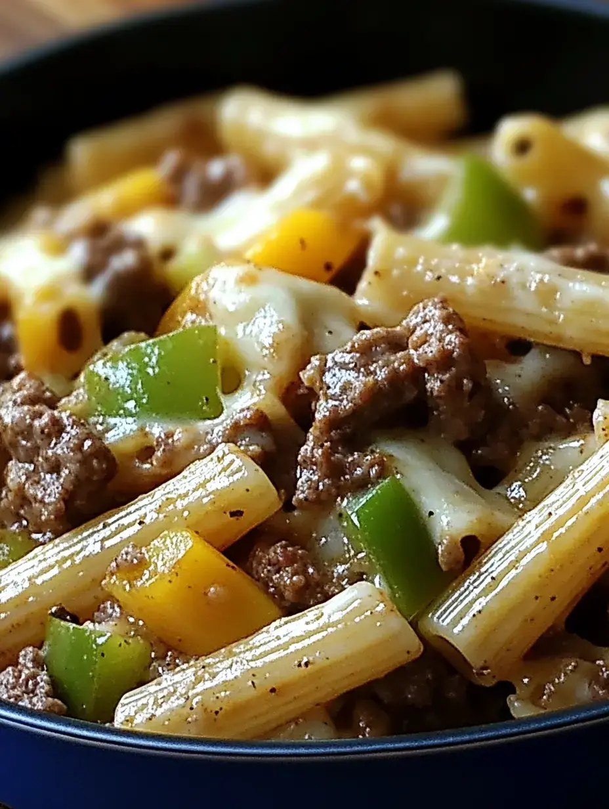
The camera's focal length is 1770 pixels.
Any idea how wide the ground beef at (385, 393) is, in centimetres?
2.1 centimetres

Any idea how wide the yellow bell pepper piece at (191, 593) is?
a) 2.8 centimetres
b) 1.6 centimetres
b)

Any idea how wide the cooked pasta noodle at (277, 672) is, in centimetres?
1.3 centimetres

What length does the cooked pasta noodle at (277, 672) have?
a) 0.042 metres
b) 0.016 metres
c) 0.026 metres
a)

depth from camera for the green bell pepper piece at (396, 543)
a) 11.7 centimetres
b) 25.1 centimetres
b)

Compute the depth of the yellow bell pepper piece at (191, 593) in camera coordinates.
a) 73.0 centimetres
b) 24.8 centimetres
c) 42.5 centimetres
b)

